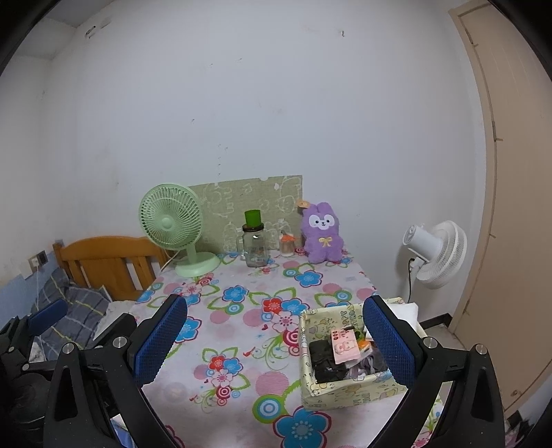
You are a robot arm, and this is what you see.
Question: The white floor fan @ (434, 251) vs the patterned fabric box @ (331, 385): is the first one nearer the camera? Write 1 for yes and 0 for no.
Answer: 0

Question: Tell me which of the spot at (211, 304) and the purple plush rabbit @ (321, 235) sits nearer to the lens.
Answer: The spot at (211, 304).

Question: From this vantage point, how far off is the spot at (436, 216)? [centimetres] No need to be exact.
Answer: 80 cm, roughly.

